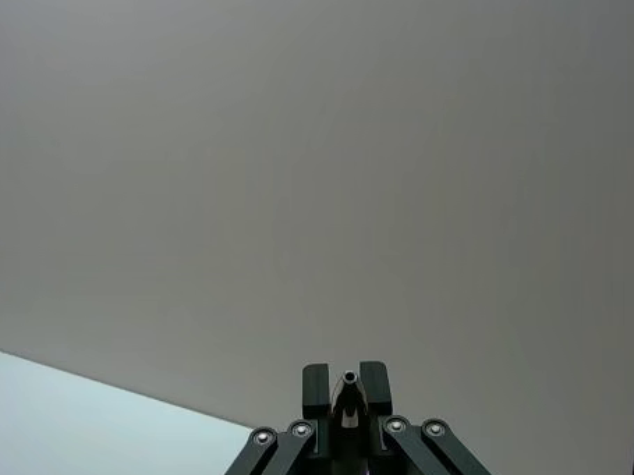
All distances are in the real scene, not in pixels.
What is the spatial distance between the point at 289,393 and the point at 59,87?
41.5cm

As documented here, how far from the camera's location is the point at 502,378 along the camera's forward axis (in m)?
0.443

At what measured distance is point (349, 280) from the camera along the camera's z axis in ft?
1.616

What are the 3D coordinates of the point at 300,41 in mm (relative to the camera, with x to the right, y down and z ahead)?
(-14, -168, 462)

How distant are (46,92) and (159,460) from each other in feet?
1.357

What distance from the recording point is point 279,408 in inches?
22.23

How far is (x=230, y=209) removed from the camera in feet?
1.767

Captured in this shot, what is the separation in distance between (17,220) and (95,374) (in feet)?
0.713

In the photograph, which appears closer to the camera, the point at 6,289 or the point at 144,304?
the point at 144,304

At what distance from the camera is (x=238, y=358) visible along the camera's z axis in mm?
577

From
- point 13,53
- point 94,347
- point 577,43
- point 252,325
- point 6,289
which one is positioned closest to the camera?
point 577,43

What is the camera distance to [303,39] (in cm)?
46.0

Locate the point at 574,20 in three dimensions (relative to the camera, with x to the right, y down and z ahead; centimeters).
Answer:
(17.5, -14.7, 35.9)

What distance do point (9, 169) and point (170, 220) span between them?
260mm

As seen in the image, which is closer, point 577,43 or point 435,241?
point 577,43

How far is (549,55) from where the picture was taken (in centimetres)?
37.2

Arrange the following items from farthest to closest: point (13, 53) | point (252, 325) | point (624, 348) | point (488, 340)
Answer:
point (13, 53), point (252, 325), point (488, 340), point (624, 348)

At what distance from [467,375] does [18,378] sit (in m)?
0.544

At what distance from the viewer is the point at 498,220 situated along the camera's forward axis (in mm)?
415

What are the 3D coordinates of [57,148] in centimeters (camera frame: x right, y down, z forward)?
(-29.6, -10.2, 62.9)

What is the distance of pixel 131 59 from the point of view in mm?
549

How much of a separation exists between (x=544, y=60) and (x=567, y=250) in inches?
5.40

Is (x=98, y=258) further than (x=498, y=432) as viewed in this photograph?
Yes
